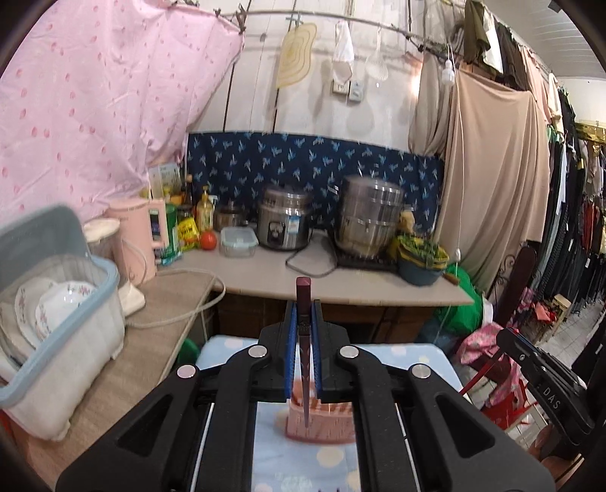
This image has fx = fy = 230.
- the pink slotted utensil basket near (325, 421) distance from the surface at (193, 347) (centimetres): 59.3
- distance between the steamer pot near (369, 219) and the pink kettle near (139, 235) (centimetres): 81.2
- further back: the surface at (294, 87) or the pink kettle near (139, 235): surface at (294, 87)
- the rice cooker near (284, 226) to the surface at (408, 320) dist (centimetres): 71.5
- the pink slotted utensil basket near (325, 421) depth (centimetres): 28.5
